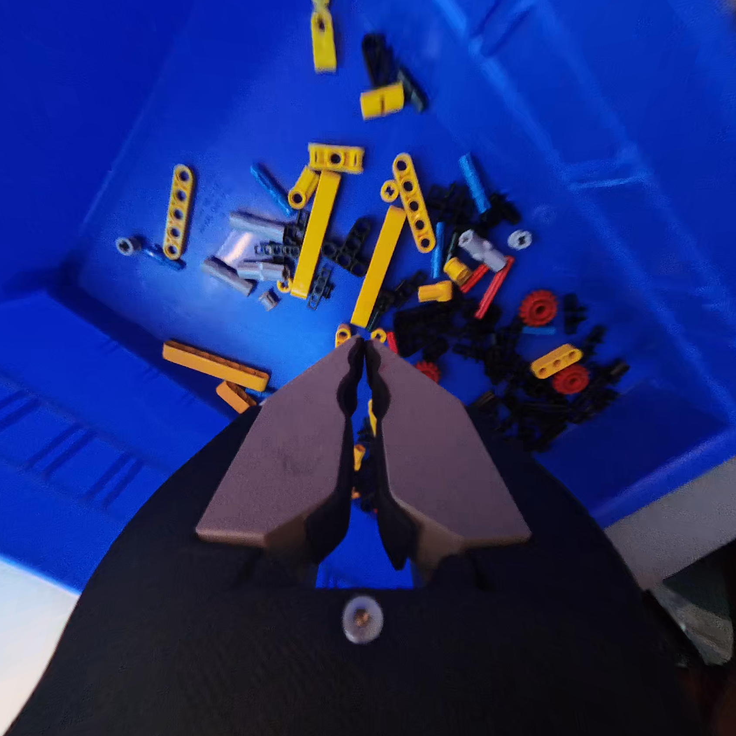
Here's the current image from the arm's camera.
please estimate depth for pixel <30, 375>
About 150 millimetres from the camera.
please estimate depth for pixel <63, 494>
About 132 millimetres from the camera.
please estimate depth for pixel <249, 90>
About 140 millimetres from the camera.
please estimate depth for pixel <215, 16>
About 131 millimetres from the camera.
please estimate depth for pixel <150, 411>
About 176 millimetres from the camera.
